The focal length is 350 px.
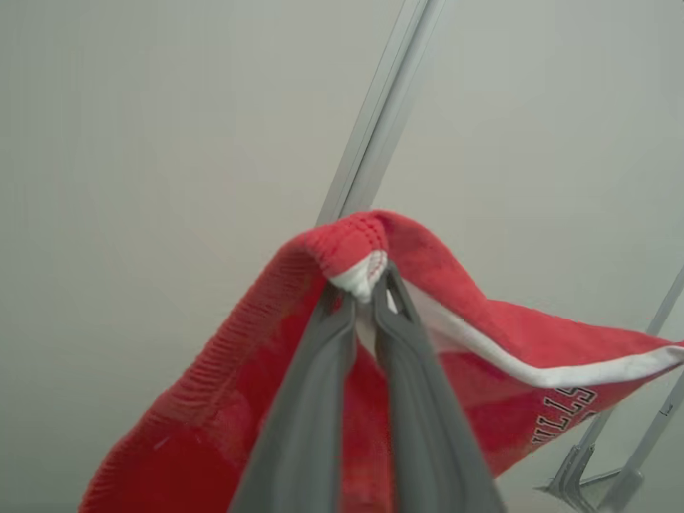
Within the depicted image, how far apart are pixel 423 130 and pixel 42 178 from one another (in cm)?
43.2

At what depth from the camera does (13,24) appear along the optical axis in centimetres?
30.8

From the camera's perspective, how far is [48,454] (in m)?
0.450

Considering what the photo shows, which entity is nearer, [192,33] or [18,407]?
[192,33]

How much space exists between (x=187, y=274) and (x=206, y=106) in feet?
0.642

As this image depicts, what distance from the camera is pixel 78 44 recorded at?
12.88 inches

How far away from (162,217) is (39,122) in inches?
5.41

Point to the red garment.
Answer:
[201, 413]

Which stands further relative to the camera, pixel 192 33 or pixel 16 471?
pixel 16 471

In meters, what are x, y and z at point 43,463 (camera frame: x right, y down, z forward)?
(-0.368, 0.257, 0.450)

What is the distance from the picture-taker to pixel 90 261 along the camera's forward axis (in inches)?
15.68

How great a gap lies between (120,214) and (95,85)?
128mm

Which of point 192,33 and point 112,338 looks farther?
point 112,338

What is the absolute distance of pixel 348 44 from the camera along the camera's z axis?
39.9cm

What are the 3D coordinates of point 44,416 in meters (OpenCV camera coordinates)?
(-0.356, 0.192, 0.438)

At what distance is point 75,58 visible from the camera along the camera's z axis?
33.0 centimetres

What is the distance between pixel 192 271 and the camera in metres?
0.438

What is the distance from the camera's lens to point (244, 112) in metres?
0.391
